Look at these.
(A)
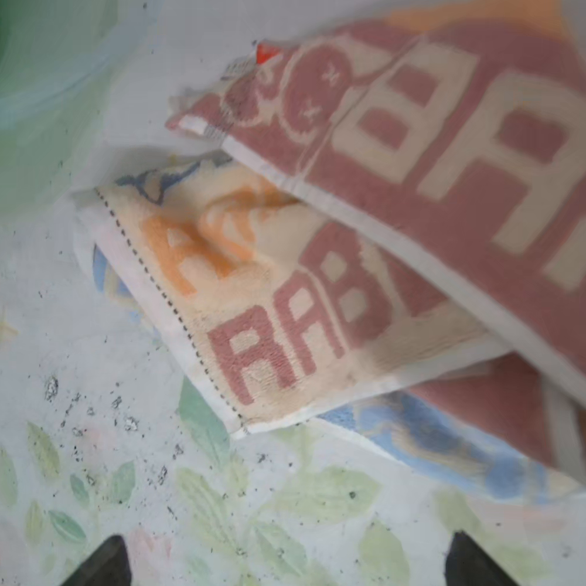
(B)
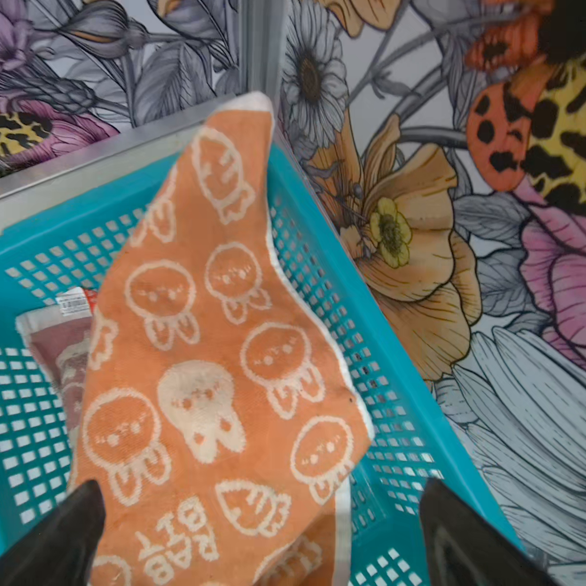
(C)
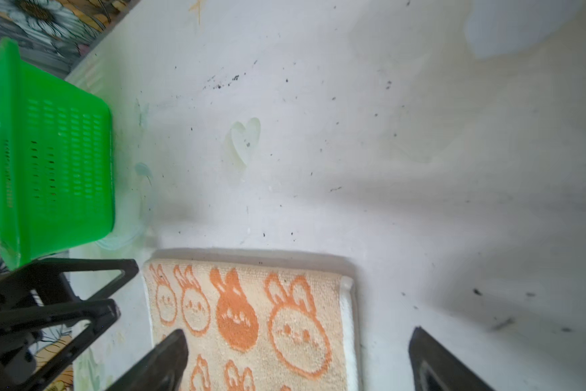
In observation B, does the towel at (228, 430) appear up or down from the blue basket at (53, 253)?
down
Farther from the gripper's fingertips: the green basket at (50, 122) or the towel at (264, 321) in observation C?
the green basket
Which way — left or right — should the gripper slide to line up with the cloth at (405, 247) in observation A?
right
